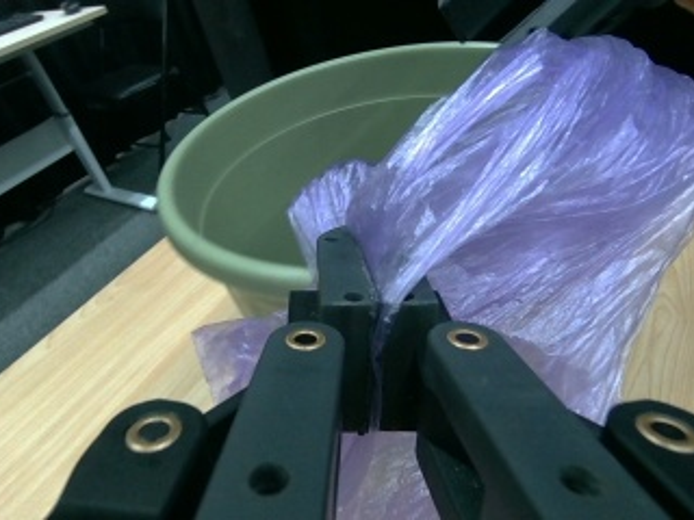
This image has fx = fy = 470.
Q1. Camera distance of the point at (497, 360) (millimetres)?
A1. around 69 millimetres

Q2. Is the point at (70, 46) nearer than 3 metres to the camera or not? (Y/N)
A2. Y

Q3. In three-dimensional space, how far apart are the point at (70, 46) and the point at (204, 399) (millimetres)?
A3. around 2159 millimetres

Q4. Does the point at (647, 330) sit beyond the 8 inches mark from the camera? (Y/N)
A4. Y

